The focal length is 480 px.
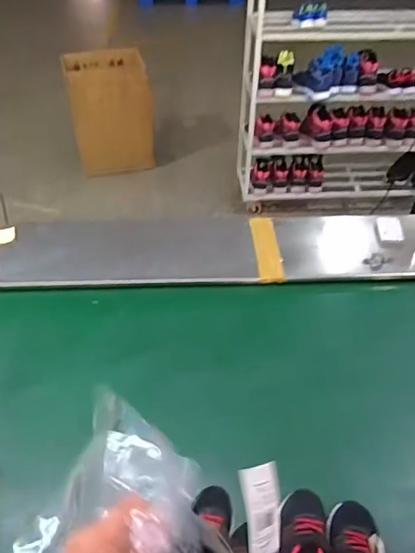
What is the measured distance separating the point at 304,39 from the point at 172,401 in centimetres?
151.4

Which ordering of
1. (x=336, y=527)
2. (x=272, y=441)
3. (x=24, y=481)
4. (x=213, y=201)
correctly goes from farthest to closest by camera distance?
1. (x=213, y=201)
2. (x=272, y=441)
3. (x=24, y=481)
4. (x=336, y=527)

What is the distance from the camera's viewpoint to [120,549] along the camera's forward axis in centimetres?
30.3

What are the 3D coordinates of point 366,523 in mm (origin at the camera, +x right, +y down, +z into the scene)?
(238, 372, 687)

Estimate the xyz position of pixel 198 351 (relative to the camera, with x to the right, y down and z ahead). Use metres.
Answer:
(-0.024, 0.197, 1.200)

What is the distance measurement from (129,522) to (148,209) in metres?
2.371

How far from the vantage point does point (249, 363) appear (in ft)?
4.006

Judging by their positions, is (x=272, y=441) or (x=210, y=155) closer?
(x=272, y=441)

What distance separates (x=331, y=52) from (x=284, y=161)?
0.465m

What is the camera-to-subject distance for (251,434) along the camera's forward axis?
3.991ft

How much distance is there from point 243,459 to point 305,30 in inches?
62.68

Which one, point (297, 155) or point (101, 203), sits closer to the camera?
point (297, 155)

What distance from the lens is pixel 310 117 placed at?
85.38 inches

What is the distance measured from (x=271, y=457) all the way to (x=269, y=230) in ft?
1.898

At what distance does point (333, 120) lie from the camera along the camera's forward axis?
2.180 m

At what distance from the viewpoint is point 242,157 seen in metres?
2.325

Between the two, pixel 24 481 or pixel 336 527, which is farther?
pixel 24 481

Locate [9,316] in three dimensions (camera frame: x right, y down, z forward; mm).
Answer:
(-427, 91, 1026)

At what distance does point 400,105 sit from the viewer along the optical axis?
7.329 ft

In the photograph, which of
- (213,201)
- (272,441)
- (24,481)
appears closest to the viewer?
(24,481)

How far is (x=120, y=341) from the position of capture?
1.117m

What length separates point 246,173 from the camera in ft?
7.604

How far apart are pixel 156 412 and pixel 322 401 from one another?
1.392ft
